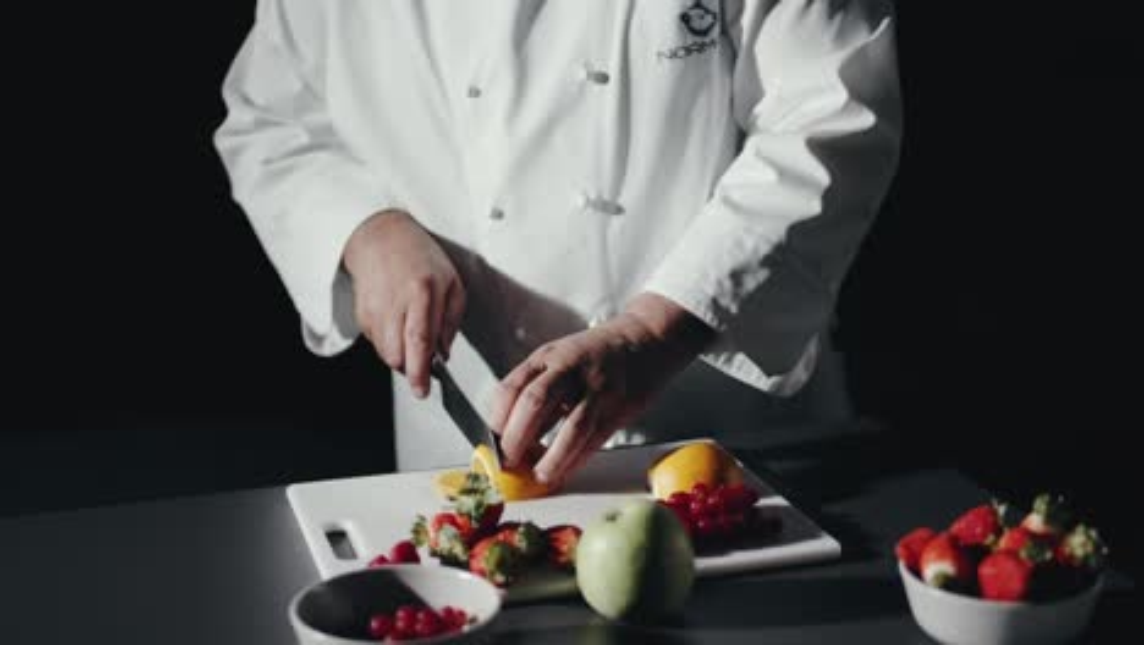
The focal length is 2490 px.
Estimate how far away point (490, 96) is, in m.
2.208
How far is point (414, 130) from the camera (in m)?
2.263
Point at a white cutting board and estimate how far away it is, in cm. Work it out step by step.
Position in the image: (575, 506)
Edges: (292, 506), (839, 546)
Size in pixels = sqrt((839 - 292)^2 + (546 - 506)^2) = 548 px
Real size: about 43.0 cm
Depth = focal length * real size / size in pixels = 2490 * 43.0 / 548 = 195.4 cm
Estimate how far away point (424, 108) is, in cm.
225.6
